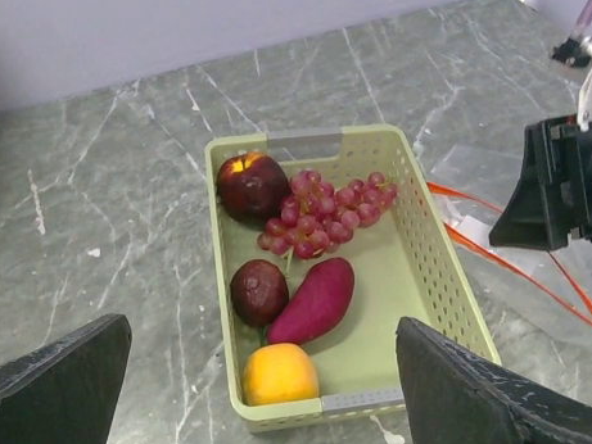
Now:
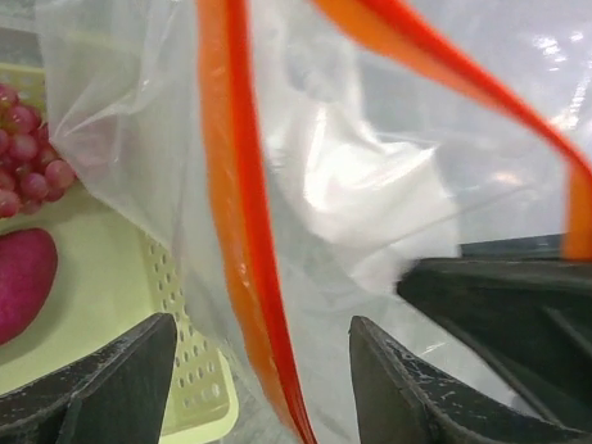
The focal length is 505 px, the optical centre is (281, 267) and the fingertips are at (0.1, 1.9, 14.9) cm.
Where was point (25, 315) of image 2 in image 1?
[338, 310]
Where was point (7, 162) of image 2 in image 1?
[318, 216]
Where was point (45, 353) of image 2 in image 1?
[355, 343]
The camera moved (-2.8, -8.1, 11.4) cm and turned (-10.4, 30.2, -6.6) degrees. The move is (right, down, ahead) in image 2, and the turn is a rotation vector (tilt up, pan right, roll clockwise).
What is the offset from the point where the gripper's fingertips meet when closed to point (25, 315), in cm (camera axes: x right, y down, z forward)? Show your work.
In image 1: (338, 310)
Lens distortion: small
With the camera's turn undone = (338, 310) rotated by (10.4, -30.2, 6.6) degrees = (58, 206)
Parallax in y = 206 - 315 = -109 px
Pixels from centre = 206 - 267 = -61 px
Depth = (focal length * move down - pixels from centre * move ahead) / parallax = (505 * (-8.1) - (-61) * 11.4) / (-109) = (-4090.5 - (-695.4)) / (-109) = -3395.1 / (-109) = 31.1 cm
Right of the camera: about -15.9 cm
Down from the camera: about 2.9 cm
Offset = (right, down, depth) - fingertips = (-15.9, 2.9, 31.1) - (0.1, 1.9, 14.9) = (-16.0, 1.0, 16.2) cm
Between the fingers? no
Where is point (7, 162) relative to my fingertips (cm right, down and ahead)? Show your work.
In image 1: (318, 216)
Lens distortion: small
With the camera's turn undone = (318, 216) rotated by (10.4, -30.2, 6.6) degrees = (43, 96)
Parallax in y = 96 - 162 = -66 px
Pixels from centre = 96 - 267 = -171 px
Depth = (focal length * move down - pixels from centre * move ahead) / parallax = (505 * (-8.1) - (-171) * 11.4) / (-66) = (-4090.5 - (-1949.4)) / (-66) = -2141.1 / (-66) = 32.4 cm
Right of the camera: about -17.8 cm
Down from the camera: about -6.9 cm
Offset = (right, down, depth) - fingertips = (-17.8, -6.9, 32.4) - (0.1, 1.9, 14.9) = (-17.9, -8.8, 17.5) cm
Between the fingers? no
